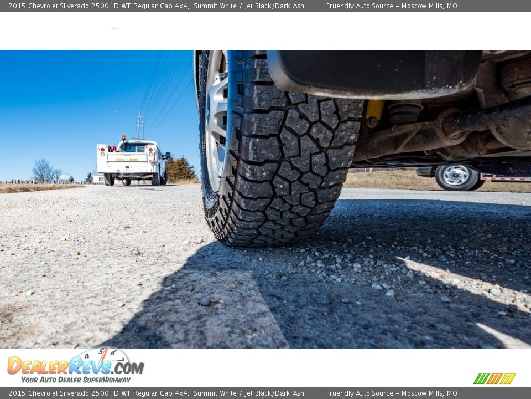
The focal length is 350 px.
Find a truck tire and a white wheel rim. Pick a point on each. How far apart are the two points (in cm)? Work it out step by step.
Truck tire: at (269, 152), depth ≈ 74.1 cm
White wheel rim: at (217, 116), depth ≈ 96.2 cm
Difference in the image plane ≈ 19.1 cm
Depth difference = 96.2 - 74.1 = 22.1 cm
Total distance = √(difference in the image plane² + depth difference²) = √(19.1² + 22.1²) = 29.2 cm
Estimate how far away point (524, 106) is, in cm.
60.9
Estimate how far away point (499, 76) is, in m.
0.673
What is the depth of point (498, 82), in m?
0.678
